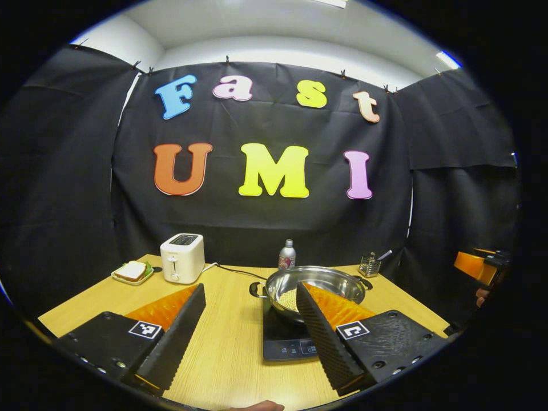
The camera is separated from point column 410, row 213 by 904 millimeters.
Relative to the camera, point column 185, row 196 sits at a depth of 810 millimeters.
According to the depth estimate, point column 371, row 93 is 1020 millimeters from the camera.
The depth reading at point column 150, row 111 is 745 millimeters.
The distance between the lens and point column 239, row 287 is 562 millimeters.
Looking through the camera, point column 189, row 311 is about 95 millimeters away.
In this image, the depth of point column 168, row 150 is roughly 775 millimeters.
